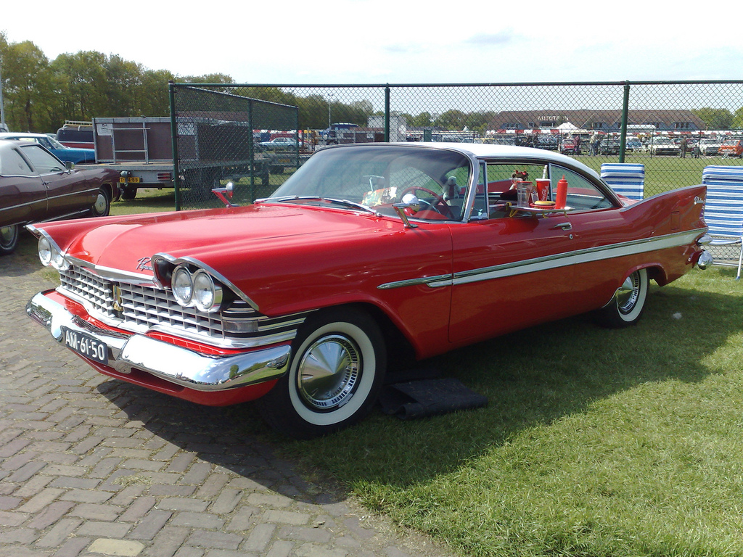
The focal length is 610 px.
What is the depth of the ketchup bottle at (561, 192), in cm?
378.5
